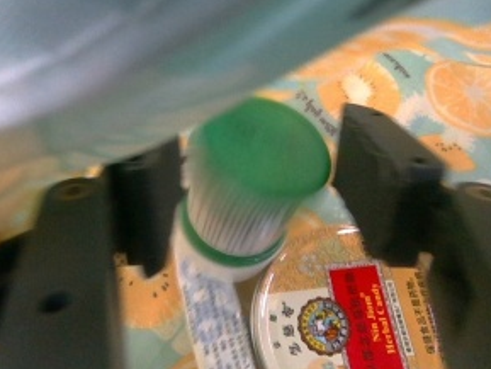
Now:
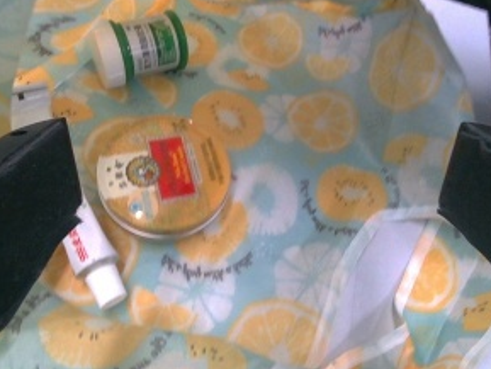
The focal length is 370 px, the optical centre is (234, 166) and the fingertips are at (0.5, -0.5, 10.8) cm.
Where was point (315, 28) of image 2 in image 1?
out of view
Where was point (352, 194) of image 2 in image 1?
out of view
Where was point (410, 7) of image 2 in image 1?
out of view
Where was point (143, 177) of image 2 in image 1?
[324, 337]
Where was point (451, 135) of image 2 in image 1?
out of view
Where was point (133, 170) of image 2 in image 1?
[308, 323]
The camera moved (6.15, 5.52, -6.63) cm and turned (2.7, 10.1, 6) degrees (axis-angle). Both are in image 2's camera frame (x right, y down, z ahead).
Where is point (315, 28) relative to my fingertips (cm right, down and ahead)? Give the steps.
Match in image 1: out of view, so can't triangulate
Estimated depth: about 27.2 cm
Right of the camera: about 6.0 cm
Down from the camera: about -10.3 cm
Offset = (right, down, depth) - fingertips = (6.0, -10.3, 27.2) - (0.5, -0.5, 10.8) = (5.5, -9.8, 16.4) cm
If I closed now, would that point be between the fingertips? no
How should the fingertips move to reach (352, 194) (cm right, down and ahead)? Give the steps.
Match in image 1: out of view, so can't triangulate
Estimated depth: about 23.3 cm
Right of the camera = (x - centre x) * depth / focal length = (352 - 234) * 23.3 / 370 = 7.4 cm
Down from the camera = (y - centre y) * depth / focal length = (194 - 166) * 23.3 / 370 = 1.8 cm
Offset = (right, down, depth) - fingertips = (7.4, 1.8, 23.3) - (0.5, -0.5, 10.8) = (6.9, 2.3, 12.5) cm
If I closed now, would that point be between the fingertips? no
